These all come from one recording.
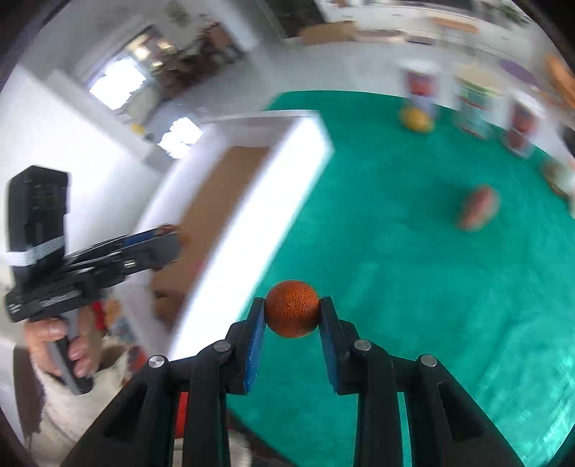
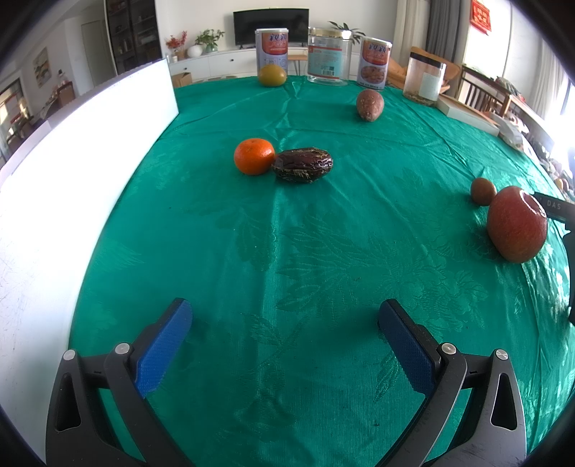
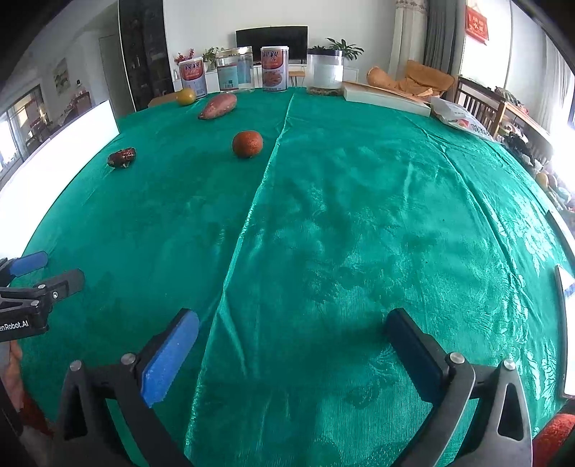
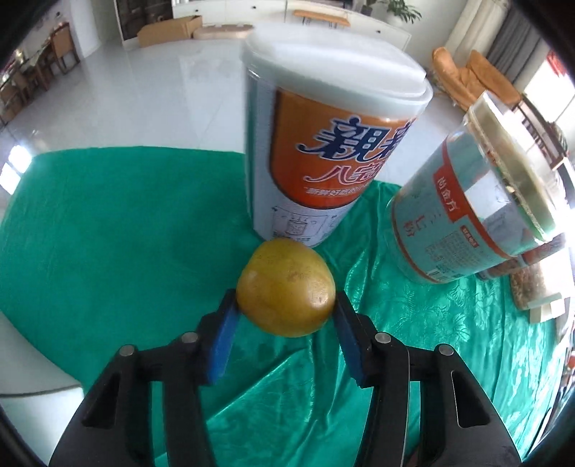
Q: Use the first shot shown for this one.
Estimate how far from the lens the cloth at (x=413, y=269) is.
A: 9.5 inches
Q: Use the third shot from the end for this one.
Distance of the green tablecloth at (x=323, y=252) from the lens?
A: 4.8 inches
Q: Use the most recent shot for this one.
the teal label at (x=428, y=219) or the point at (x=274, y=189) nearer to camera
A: The point at (x=274, y=189)
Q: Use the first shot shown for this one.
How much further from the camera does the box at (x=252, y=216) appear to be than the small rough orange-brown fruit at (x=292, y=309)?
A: 7.1 inches
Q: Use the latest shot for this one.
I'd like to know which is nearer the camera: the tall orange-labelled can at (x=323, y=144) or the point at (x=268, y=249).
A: The tall orange-labelled can at (x=323, y=144)
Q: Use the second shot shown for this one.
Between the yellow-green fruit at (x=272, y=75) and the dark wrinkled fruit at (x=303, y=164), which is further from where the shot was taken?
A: The yellow-green fruit
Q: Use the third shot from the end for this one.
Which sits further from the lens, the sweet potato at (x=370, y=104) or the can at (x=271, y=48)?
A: The can
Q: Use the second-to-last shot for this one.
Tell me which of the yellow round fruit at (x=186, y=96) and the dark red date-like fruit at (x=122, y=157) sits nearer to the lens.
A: The dark red date-like fruit
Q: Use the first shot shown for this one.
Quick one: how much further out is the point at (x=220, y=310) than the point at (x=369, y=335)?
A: 2.6 inches
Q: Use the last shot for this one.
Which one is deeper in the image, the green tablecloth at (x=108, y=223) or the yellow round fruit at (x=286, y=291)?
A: The green tablecloth
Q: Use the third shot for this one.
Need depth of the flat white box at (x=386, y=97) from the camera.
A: 13.3 inches
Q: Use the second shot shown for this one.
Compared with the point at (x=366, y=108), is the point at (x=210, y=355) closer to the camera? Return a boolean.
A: True
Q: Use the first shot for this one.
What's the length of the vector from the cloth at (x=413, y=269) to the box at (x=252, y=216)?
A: 8.6 inches
